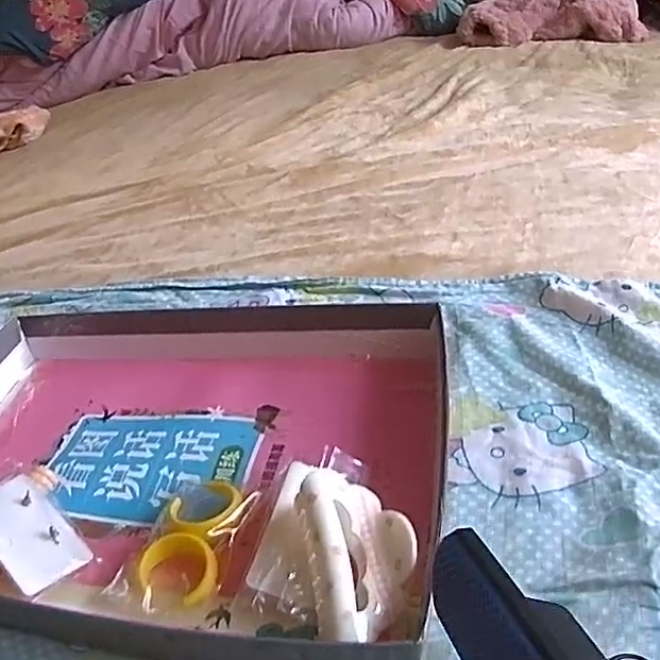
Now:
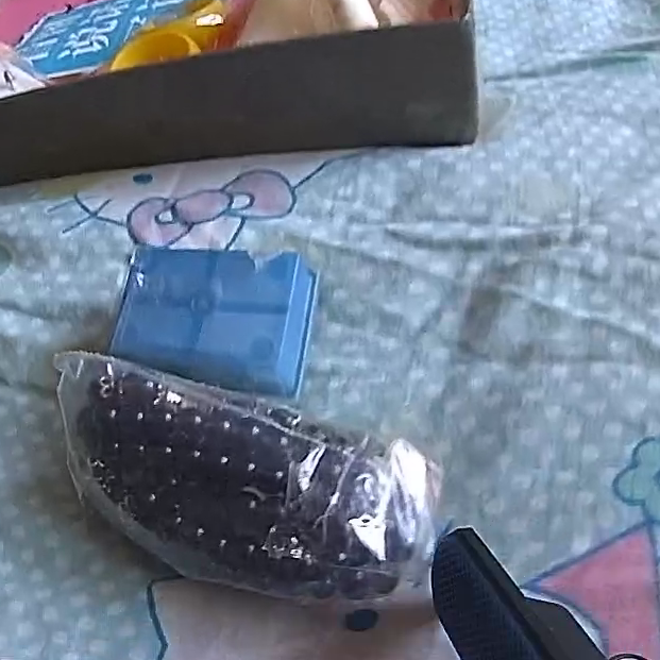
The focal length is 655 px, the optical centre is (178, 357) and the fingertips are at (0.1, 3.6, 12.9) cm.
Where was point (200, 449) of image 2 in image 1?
out of view
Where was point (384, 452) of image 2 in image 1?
out of view
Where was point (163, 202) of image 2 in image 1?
out of view
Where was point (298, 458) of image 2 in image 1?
out of view
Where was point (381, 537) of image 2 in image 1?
out of view
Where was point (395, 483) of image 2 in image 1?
out of view
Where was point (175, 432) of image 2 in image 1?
out of view
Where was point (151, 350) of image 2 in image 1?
out of view
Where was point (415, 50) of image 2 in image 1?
[375, 657]
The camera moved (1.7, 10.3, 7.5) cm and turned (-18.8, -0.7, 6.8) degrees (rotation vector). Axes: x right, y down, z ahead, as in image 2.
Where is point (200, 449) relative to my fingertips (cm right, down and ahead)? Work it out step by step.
In image 1: out of view, so can't triangulate
Depth by eye: about 12.2 cm
Right of the camera = (x - centre x) * depth / focal length = (200 - 178) * 12.2 / 655 = 0.4 cm
Down from the camera = (y - centre y) * depth / focal length = (449 - 357) * 12.2 / 655 = 1.7 cm
Offset = (right, down, depth) - fingertips = (0.4, 1.7, 12.2) - (0.1, 3.6, 12.9) = (0.3, -1.9, -0.7) cm
Would the fingertips close on that exact spot? no
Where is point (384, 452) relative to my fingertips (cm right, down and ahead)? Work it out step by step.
In image 1: out of view, so can't triangulate
Depth by eye: about 11.8 cm
Right of the camera: about 3.9 cm
Down from the camera: about 1.8 cm
Offset = (right, down, depth) - fingertips = (3.9, 1.8, 11.8) - (0.1, 3.6, 12.9) = (3.8, -1.8, -1.1) cm
Would the fingertips close on that exact spot? no
